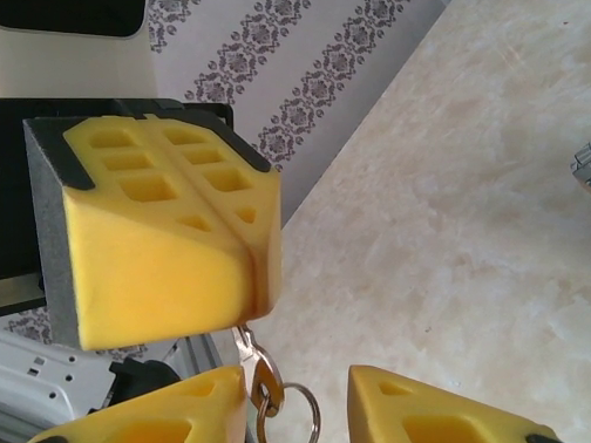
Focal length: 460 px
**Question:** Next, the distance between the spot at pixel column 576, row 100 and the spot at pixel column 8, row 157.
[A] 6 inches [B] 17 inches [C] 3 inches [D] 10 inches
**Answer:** B

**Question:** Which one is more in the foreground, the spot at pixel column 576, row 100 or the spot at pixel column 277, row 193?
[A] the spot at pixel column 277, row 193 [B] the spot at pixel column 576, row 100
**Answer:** A

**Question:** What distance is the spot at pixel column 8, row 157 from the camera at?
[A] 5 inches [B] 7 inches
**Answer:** A

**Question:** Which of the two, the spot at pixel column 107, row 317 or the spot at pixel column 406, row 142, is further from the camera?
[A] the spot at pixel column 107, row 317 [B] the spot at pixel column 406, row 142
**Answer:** B

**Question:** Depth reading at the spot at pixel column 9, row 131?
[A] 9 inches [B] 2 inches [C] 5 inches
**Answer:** C

